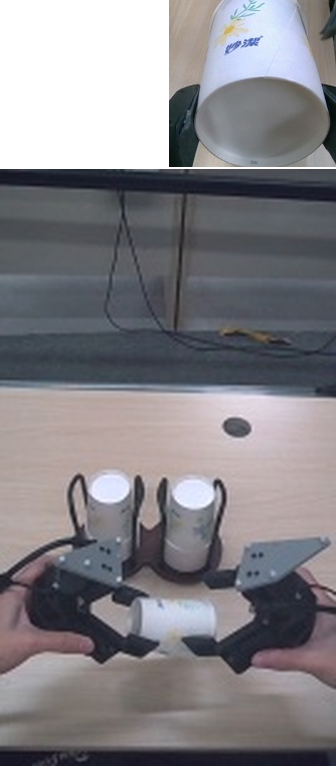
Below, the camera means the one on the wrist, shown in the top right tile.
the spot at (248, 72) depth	7 cm.
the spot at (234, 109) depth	7 cm.
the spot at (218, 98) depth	7 cm.
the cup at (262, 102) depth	7 cm.
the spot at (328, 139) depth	8 cm.
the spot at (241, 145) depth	8 cm.
